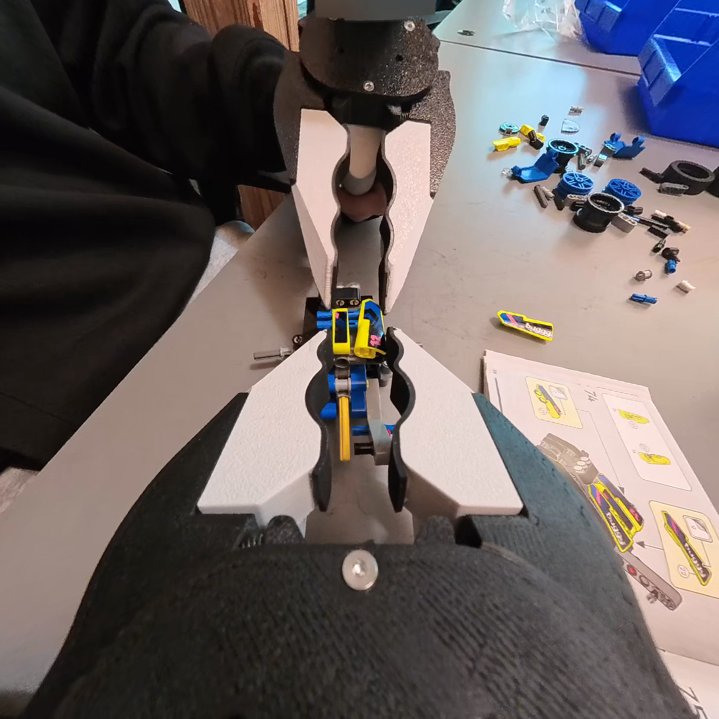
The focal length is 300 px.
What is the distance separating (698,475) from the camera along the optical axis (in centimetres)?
16.8

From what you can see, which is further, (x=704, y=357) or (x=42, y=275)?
(x=704, y=357)

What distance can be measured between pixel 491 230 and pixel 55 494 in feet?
1.14

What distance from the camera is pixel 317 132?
154mm

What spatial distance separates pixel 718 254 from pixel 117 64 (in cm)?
54.4

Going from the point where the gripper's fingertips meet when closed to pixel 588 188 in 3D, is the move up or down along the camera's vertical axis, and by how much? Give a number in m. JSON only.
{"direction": "up", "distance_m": 0.149}

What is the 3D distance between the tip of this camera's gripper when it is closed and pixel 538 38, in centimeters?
83.4

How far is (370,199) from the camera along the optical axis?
0.22 m

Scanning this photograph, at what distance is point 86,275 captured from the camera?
0.660 feet

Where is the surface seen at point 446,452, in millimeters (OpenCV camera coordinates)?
(21, 23, 74)

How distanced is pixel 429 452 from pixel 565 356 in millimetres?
181

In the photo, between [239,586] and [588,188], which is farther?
[588,188]

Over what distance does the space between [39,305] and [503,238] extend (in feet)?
1.12

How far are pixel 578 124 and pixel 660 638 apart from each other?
0.53 metres

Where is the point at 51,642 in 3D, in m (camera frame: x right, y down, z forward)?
(-0.123, 0.112, 0.120)

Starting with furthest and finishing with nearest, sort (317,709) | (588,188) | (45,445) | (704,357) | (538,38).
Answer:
(538,38) > (588,188) > (704,357) > (45,445) > (317,709)

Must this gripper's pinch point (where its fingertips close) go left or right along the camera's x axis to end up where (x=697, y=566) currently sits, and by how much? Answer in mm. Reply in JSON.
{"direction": "right", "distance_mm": 144}

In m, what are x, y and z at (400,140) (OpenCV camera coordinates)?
(0.021, -0.115, 0.158)

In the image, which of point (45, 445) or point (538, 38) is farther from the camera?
point (538, 38)

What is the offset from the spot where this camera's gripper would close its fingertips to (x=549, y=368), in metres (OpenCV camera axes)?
(0.126, 0.020, 0.047)

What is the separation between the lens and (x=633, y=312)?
0.23 m

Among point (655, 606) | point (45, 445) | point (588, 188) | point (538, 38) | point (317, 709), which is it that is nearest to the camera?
point (317, 709)

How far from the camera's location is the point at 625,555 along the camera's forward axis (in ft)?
0.42

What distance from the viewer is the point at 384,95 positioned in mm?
154

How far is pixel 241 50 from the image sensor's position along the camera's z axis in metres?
0.23

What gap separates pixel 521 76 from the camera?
47.8cm

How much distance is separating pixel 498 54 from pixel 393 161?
613 millimetres
